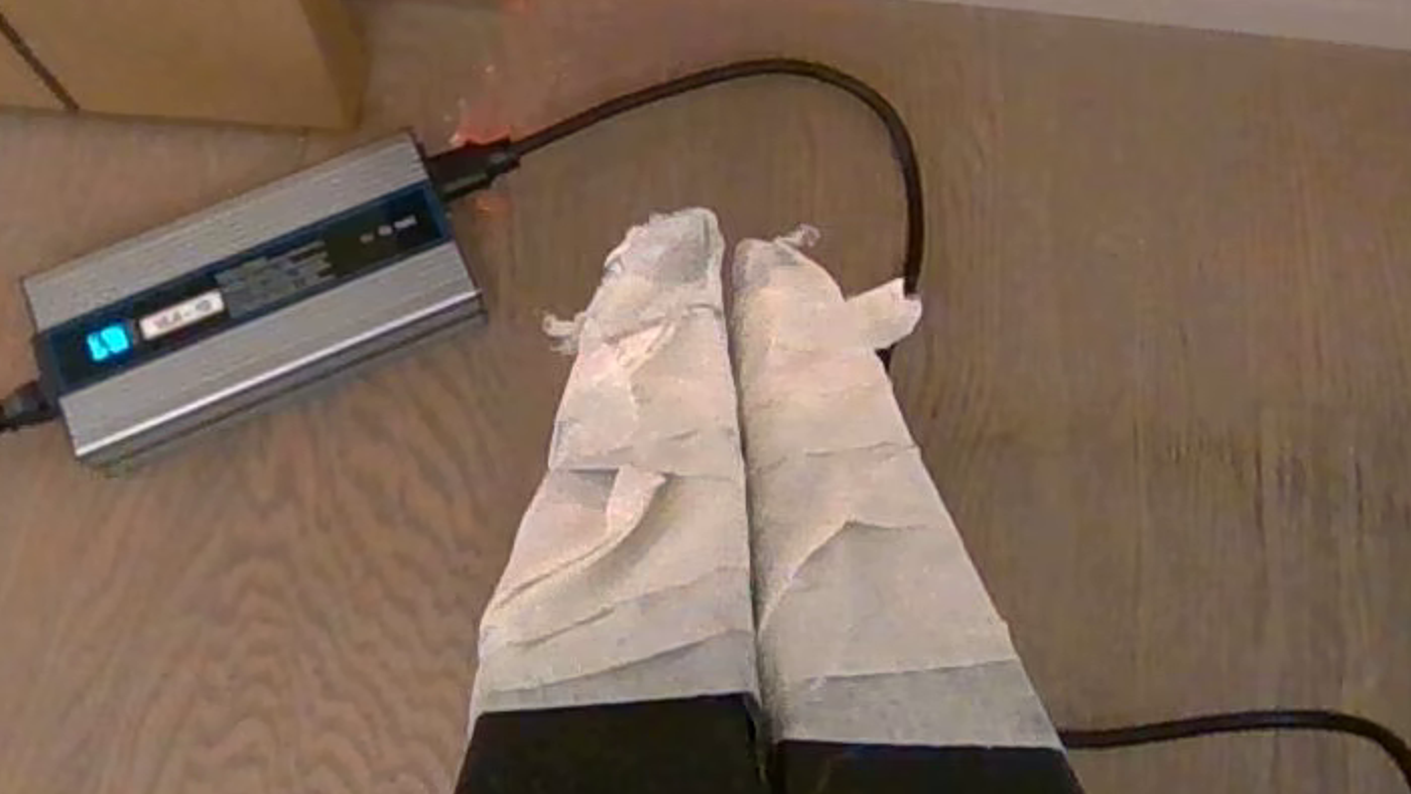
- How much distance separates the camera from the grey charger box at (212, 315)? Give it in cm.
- 70.4 cm
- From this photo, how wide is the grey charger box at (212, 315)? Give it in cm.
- 11.1 cm
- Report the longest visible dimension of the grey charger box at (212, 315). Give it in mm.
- 228 mm
